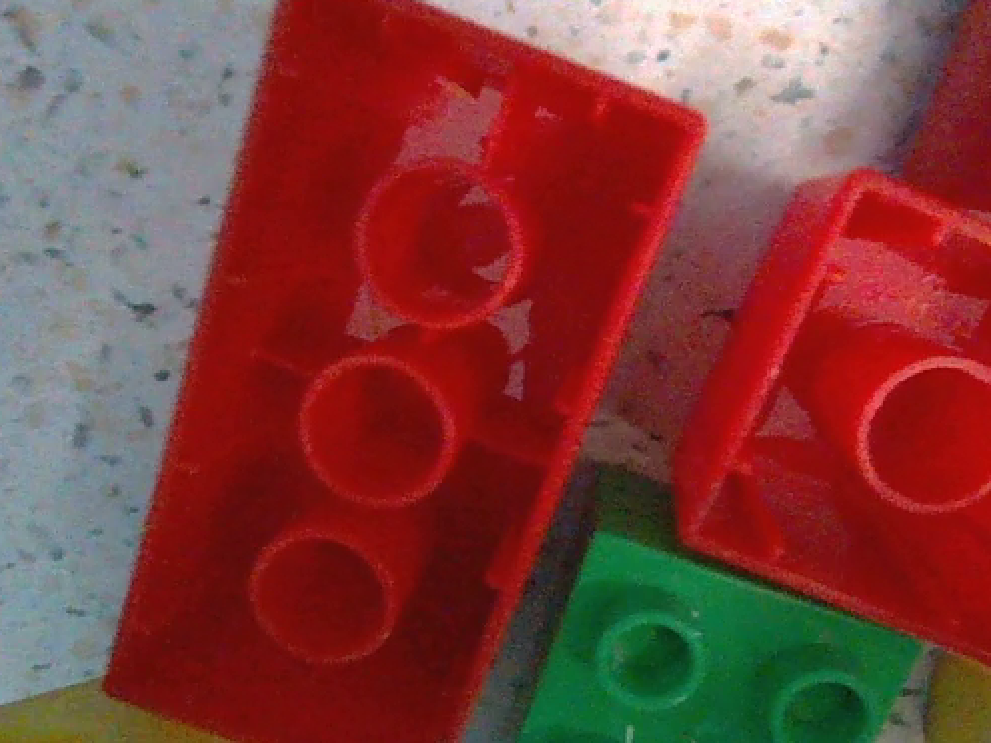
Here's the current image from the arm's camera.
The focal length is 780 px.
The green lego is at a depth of 3 inches.
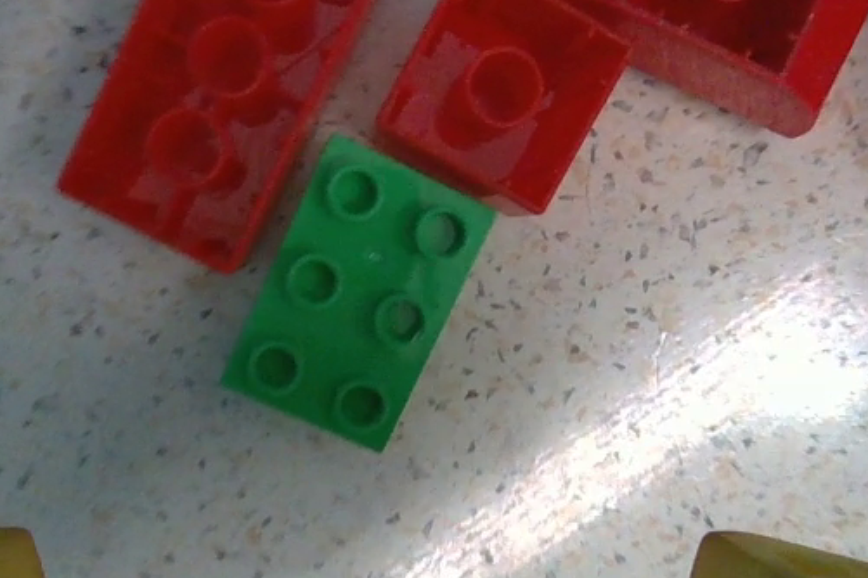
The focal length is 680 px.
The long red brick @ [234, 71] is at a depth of 4 inches.
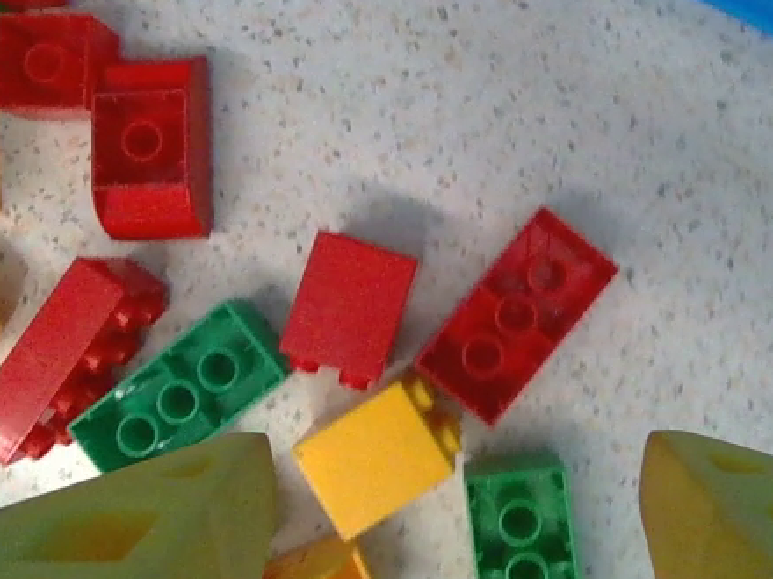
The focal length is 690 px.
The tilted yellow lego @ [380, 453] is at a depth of 8 inches.
